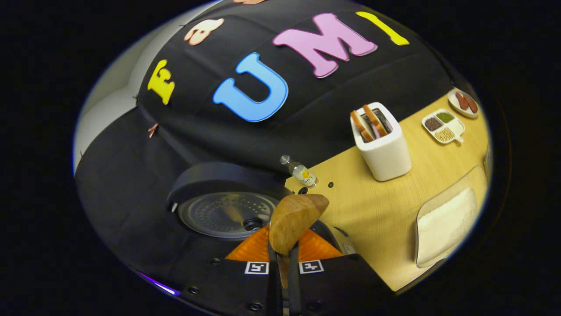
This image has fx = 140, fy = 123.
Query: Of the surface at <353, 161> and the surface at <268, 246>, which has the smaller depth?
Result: the surface at <268, 246>
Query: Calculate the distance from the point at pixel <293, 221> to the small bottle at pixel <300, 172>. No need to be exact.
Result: around 48 cm
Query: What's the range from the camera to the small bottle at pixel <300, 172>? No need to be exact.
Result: around 55 cm
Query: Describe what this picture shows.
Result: A fisheye view shows a gripper holding a brown object near a wooden table with a white toaster and small dishes, with colorful letters on a black cloth behind.
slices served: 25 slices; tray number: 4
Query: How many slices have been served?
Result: 25 slices have been served.
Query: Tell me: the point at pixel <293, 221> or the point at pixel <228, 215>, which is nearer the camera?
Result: the point at pixel <293, 221>
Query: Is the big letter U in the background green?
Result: No, the big letter U is blue.
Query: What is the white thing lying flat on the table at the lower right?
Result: It looks like a white cloth on a tray.
